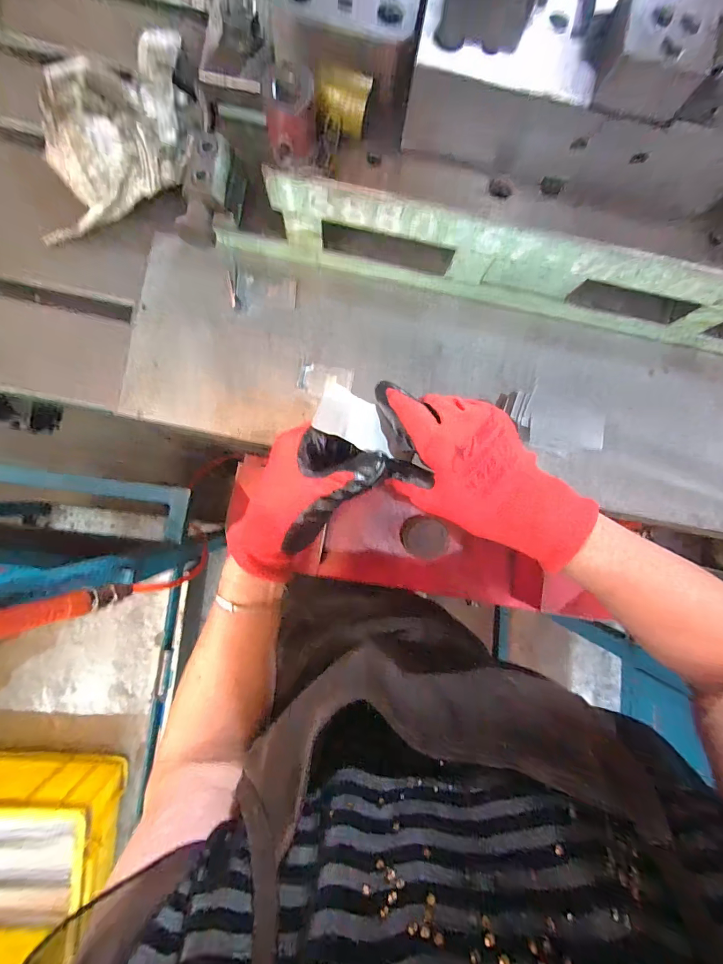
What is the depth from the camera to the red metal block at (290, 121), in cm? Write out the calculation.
Edges: (287, 62), (293, 167)
True span across the view ~ 8.1 cm
Span in the image = sqrt((293 - 287)**2 + (167 - 62)**2) = 105 px
Focal length ~ 390 px
Distance = focal length * true span / span in the image = 390 * 8.1 / 105 = 30.1 cm
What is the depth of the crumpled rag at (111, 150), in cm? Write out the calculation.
Edges: (177, 31), (48, 245)
True span across the view ~ 27.2 cm
Span in the image = sqrt((177 - 48)**2 + (245 - 31)**2) = 250 px
Distance = focal length * true span / span in the image = 390 * 27.2 / 250 = 42.4 cm
